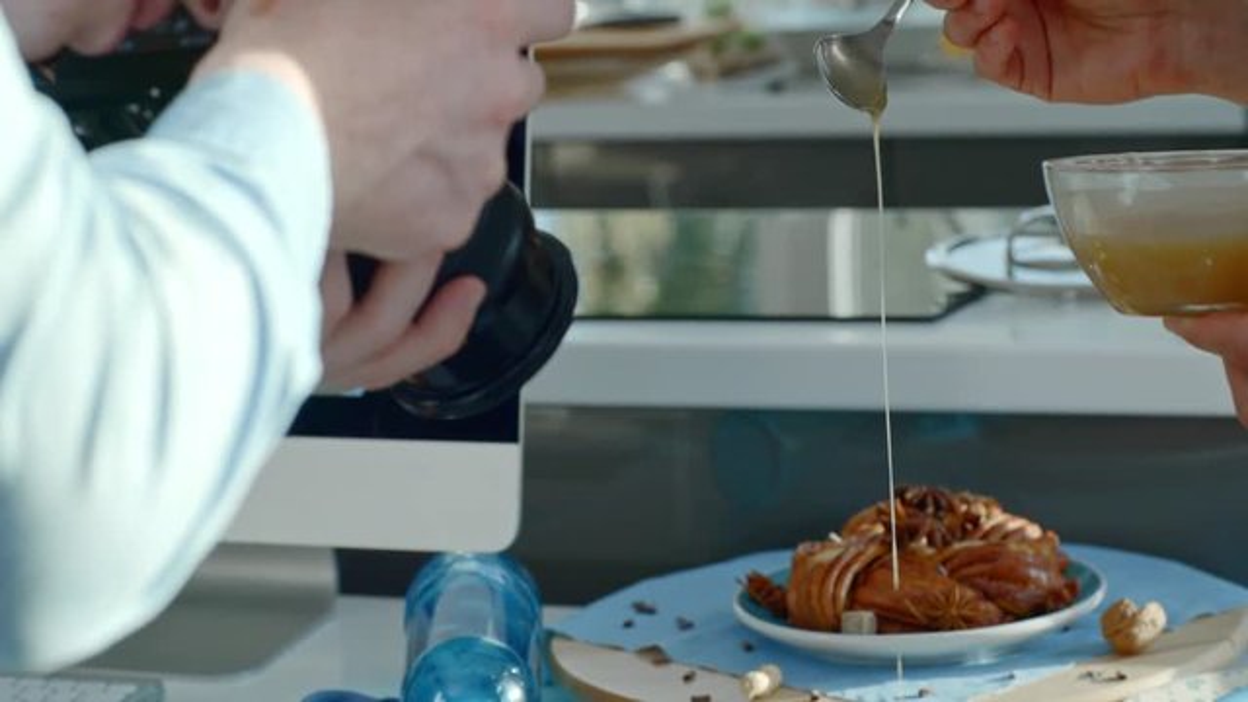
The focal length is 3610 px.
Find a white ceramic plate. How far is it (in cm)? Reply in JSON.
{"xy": [925, 644], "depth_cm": 199.7}
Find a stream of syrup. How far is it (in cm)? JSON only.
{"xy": [886, 361], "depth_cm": 214.3}
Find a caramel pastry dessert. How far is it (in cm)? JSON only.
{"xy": [933, 568], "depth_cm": 203.9}
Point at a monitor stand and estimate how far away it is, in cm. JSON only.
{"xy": [233, 615], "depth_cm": 223.0}
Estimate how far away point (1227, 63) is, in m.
2.095
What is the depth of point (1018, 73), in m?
2.110
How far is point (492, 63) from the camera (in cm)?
149.8
